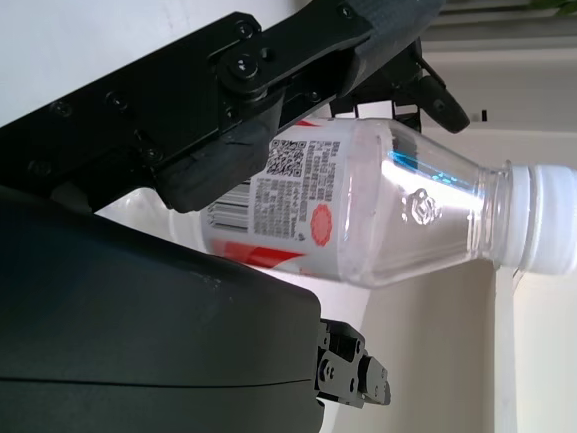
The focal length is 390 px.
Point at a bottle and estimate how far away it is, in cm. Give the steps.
Location: (424, 195)
Opposite edges: (382, 285), (412, 130)
Apparent span = √((412 - 382)² + (285 - 130)²) = 158 px
True span ≈ 4.8 cm
Depth = focal length · true span / apparent span = 390 · 4.8 / 158 = 11.8 cm
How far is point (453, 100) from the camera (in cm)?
27.6
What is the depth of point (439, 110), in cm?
27.8
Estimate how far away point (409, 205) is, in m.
0.109
